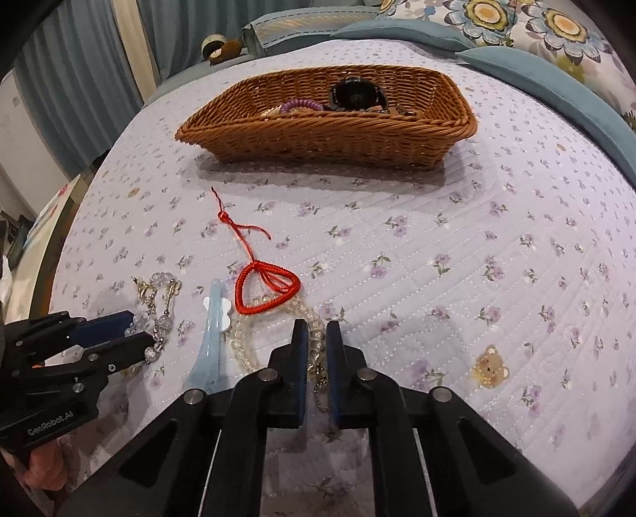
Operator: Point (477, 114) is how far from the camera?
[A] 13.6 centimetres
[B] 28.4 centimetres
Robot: B
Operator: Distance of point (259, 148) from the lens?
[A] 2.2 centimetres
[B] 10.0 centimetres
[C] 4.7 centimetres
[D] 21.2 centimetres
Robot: D
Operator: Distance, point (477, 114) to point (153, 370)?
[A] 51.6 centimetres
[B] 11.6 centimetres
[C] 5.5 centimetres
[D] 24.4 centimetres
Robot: A
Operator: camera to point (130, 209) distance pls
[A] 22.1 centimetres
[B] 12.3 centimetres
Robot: A
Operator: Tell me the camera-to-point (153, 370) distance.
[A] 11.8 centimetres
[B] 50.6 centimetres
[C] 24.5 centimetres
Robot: A
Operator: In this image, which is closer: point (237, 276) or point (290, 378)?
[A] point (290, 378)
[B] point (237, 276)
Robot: A
